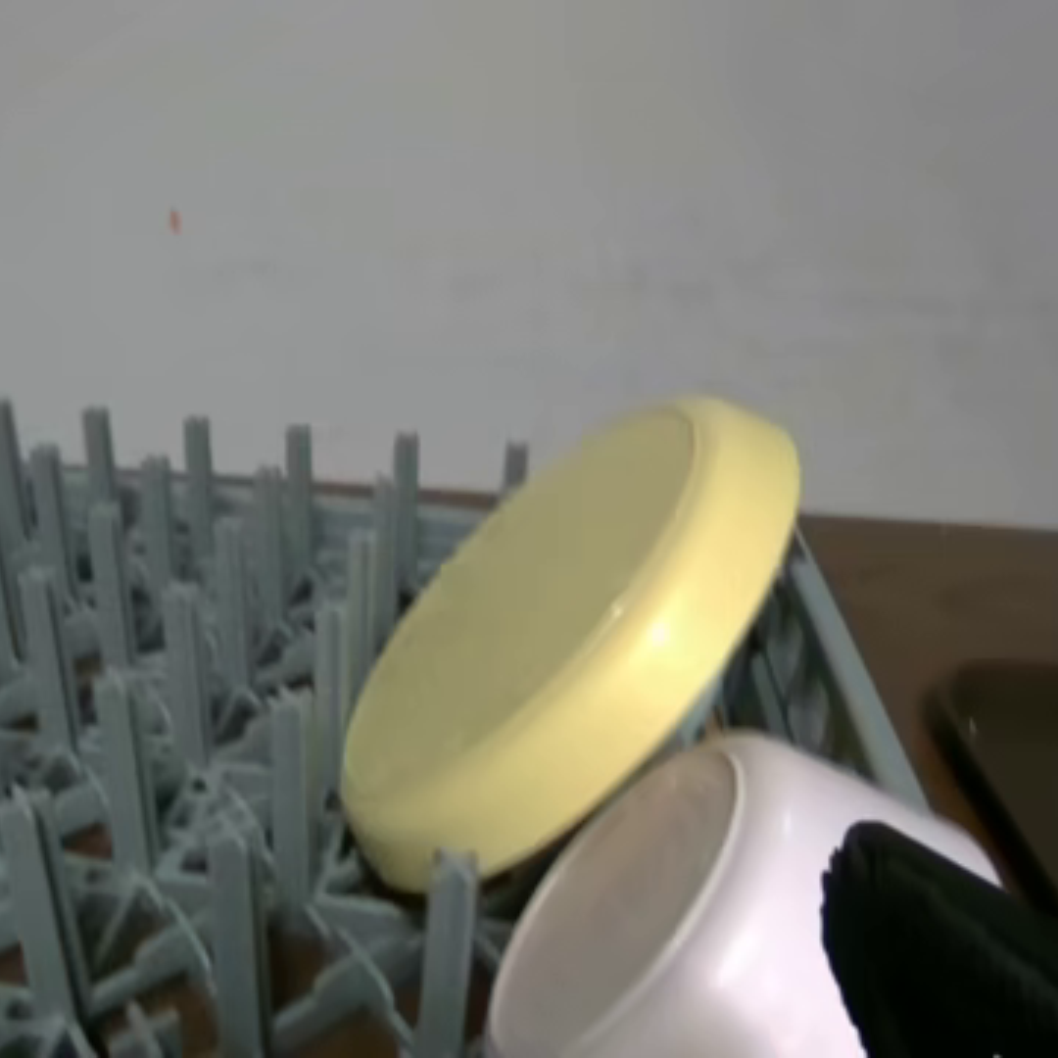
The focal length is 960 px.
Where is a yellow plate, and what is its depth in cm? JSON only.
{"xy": [580, 618], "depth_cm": 23.8}
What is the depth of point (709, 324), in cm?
57.1
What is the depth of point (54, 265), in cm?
59.7
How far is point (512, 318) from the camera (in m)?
0.581
